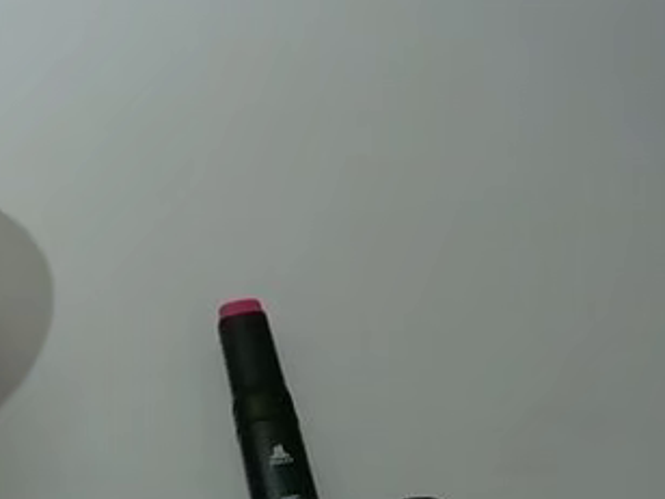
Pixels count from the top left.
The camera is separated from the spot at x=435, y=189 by 0.313 m.
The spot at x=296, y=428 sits 0.234 m from the camera.
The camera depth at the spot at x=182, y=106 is 0.324 m.
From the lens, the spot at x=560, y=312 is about 0.288 m away.
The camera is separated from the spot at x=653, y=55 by 0.357 m.
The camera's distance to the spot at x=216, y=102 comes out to 0.327 m.
